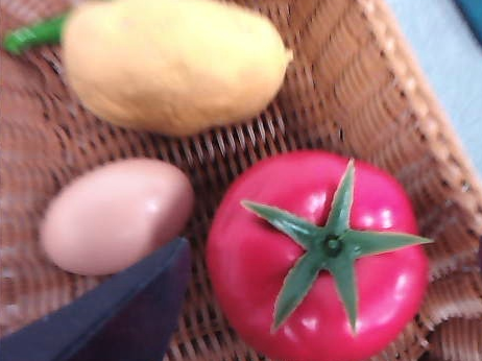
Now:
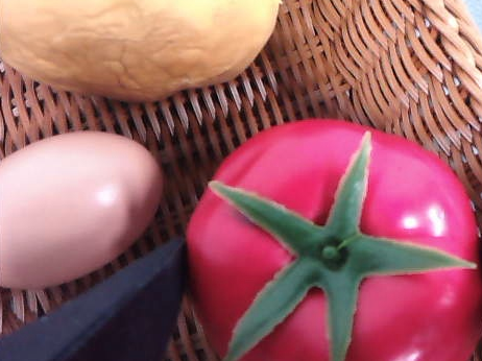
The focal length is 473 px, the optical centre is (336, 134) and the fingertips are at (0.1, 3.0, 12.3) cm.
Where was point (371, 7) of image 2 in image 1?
[356, 70]
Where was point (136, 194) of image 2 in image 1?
[174, 204]
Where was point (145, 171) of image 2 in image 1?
[182, 187]
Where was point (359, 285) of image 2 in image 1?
[354, 264]
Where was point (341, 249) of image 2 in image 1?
[339, 241]
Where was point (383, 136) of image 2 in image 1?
[363, 164]
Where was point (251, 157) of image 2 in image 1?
[263, 178]
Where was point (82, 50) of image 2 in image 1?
[146, 99]
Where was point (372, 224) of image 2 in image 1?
[358, 223]
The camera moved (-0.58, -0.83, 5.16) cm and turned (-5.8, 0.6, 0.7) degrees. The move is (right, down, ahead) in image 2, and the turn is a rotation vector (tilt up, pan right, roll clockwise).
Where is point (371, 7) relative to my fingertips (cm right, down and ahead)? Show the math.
In image 1: (356, 70)
Lens distortion: small
Corrected for the turn = (356, 70) rotated by (5.8, -0.6, -0.7) degrees = (350, 20)
Shift in x = 350 - 371 = -21 px
Pixels from centre = 350 - 336 = 14 px
Depth = (focal length * move right - pixels from centre * move ahead) / shift = (473 * (-0.58) - 14 * 5.16) / (-21) = (-274.34 - 72.24) / (-21) = -346.58 / (-21) = 16.5 cm
Right of the camera = (x - centre x) * depth / focal length = (371 - 336) * 16.5 / 473 = 1.2 cm
Down from the camera = (y - centre y) * depth / focal length = (7 - 134) * 16.5 / 473 = -4.4 cm
From the fingertips = (right, down, depth) - fingertips = (1.2, -4.4, 16.5) - (0.1, 3.0, 12.3) = (1.1, -7.4, 4.2) cm
Between the fingers? no
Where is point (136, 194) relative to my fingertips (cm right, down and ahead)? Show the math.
In image 1: (174, 204)
Lens distortion: small
Corrected for the turn = (174, 204) rotated by (5.8, -0.6, -0.7) degrees = (171, 158)
Shift in y = 158 - 194 = -36 px
Pixels from centre = 158 - 134 = 24 px
Depth = (focal length * move down - pixels from centre * move ahead) / shift = (473 * (-0.83) - 24 * 5.16) / (-36) = (-392.59 - 123.84) / (-36) = -516.43 / (-36) = 14.3 cm
Right of the camera = (x - centre x) * depth / focal length = (136 - 336) * 14.3 / 473 = -6.0 cm
Down from the camera = (y - centre y) * depth / focal length = (194 - 134) * 14.3 / 473 = 1.8 cm
From the fingertips = (right, down, depth) - fingertips = (-6.0, 1.8, 14.3) - (0.1, 3.0, 12.3) = (-6.1, -1.2, 2.0) cm
Between the fingers? no
